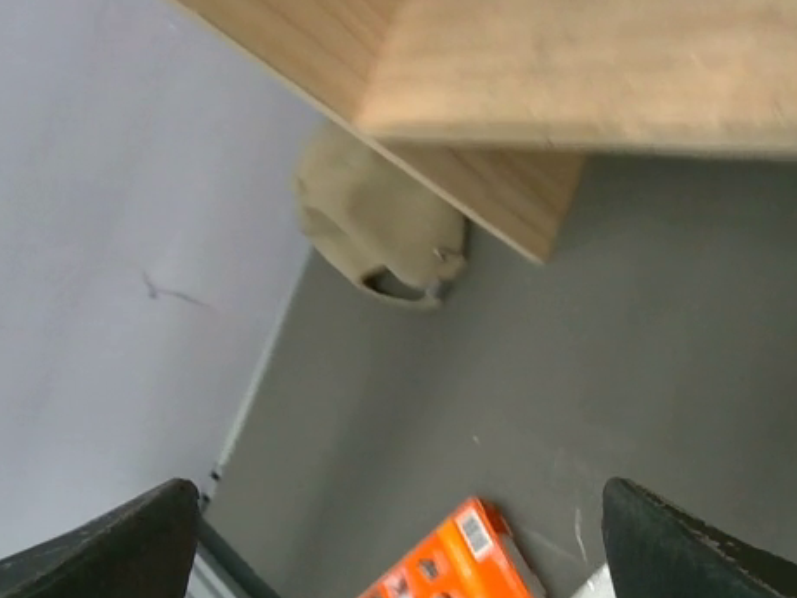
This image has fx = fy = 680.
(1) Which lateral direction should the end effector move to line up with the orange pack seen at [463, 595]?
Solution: right
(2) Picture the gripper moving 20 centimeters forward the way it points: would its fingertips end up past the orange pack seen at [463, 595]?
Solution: yes
